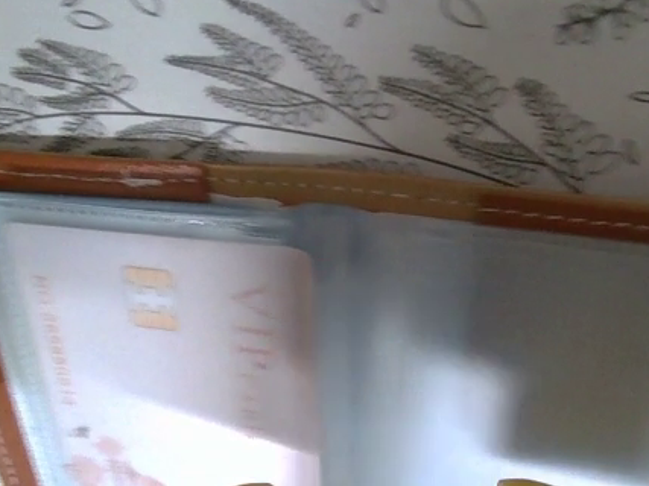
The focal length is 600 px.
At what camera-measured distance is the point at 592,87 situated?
84 mm

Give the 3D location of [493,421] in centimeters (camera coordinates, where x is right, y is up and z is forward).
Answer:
(3.1, -3.2, 10.4)

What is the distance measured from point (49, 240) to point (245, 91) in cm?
4.7

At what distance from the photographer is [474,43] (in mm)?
86

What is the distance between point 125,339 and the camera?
0.383 feet

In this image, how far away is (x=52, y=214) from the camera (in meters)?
0.110

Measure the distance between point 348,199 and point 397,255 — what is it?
12 millimetres

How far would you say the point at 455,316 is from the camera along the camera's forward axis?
0.098m

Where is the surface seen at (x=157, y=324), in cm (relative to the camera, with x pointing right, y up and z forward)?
(-3.1, -1.5, 11.3)

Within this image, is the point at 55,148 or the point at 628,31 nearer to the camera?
the point at 628,31

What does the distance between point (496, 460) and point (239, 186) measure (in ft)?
0.225

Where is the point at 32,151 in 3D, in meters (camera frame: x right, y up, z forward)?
(-0.051, 0.016, 0.109)

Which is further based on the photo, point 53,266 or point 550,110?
point 53,266

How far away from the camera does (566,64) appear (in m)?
0.084

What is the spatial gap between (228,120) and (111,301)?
4.2 centimetres

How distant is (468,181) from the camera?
9.3cm

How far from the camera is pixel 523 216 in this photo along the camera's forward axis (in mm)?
90

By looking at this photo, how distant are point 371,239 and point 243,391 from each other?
41mm

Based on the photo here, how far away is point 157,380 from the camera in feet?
0.389

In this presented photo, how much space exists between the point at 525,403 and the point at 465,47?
0.060m
